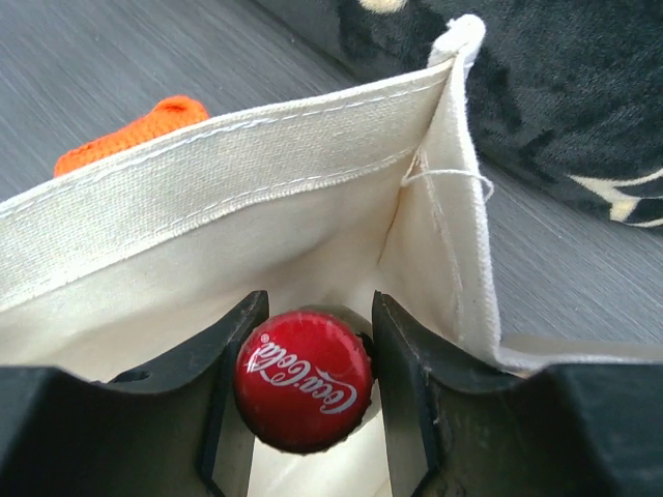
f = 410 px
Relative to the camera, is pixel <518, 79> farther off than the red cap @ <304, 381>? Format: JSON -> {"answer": true}
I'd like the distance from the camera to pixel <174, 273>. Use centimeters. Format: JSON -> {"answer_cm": 12.2}
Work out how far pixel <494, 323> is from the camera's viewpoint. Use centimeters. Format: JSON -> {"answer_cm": 8.6}
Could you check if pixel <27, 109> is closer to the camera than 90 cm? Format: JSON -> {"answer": true}
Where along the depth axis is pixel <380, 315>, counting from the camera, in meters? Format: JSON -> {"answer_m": 0.128}
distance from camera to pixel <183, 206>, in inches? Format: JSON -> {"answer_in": 4.1}
